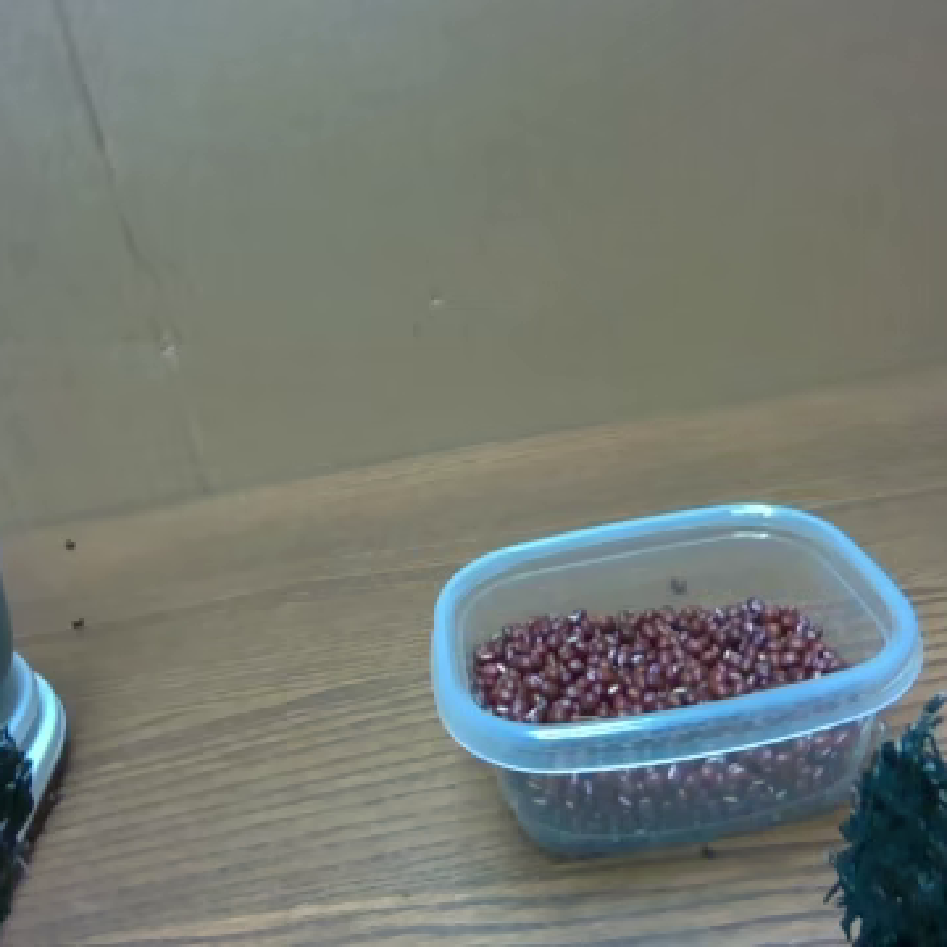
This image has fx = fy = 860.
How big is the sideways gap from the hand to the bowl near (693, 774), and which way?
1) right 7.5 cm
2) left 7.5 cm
1
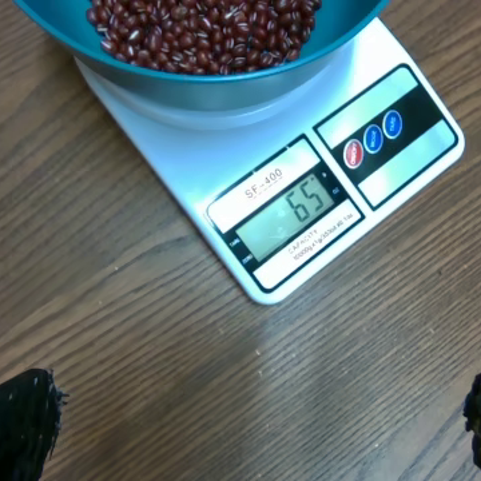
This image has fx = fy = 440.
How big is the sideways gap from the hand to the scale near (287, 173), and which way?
Right 0.9 cm.
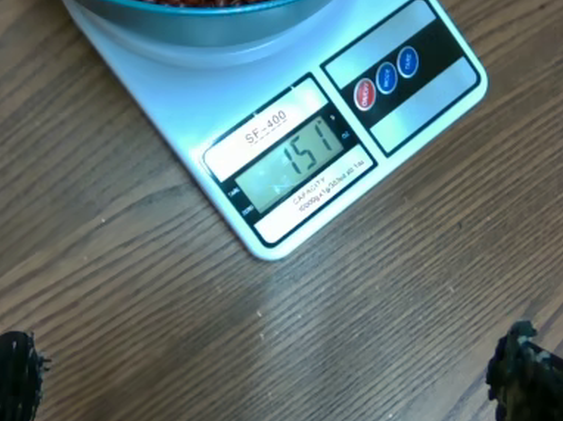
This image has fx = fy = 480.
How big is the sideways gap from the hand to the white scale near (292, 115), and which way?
Right 0.9 cm.
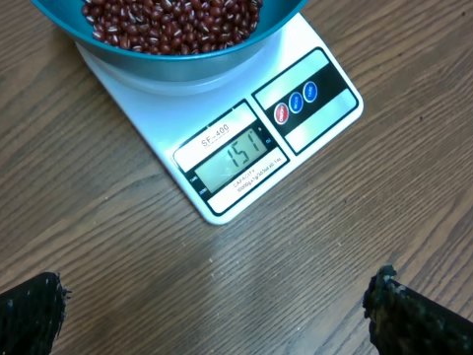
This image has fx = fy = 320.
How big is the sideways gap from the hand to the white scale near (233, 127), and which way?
Right 0.9 cm.
